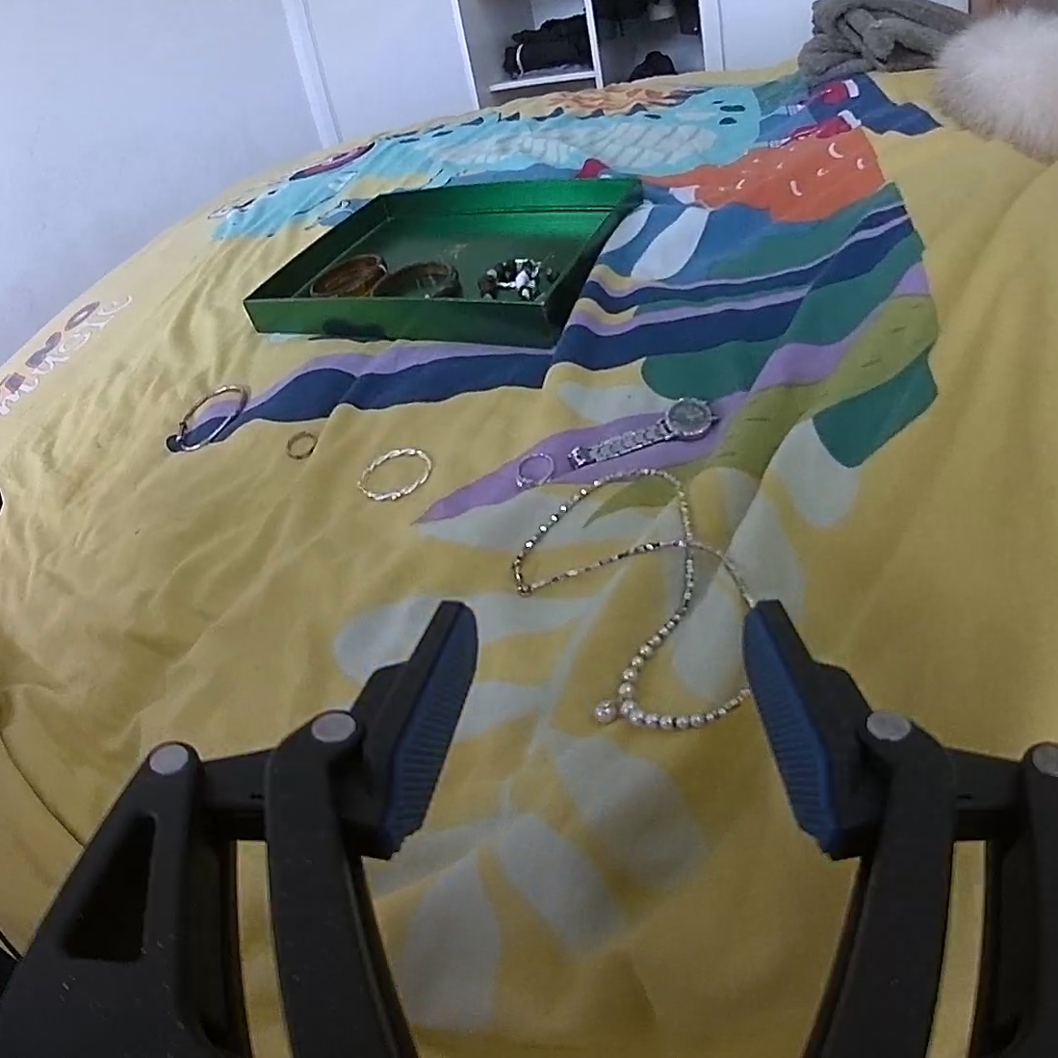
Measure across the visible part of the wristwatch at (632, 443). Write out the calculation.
Physical span ≈ 7.0 cm
Endpoints: (585, 466), (710, 408)
Apparent span = √((710 − 585)² + (466 − 408)²) = 138 px
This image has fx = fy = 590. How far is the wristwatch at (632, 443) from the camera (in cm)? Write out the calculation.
Depth = focal length × physical span ÷ apparent span = 590 × 7.0 ÷ 138 = 29.9 cm
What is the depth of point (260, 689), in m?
0.208
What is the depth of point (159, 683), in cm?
21.4
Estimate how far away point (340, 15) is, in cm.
181.6
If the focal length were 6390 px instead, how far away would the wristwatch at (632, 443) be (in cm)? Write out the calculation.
Depth = focal length × physical span ÷ apparent span = 6390 × 7.0 ÷ 138 = 324.1 cm
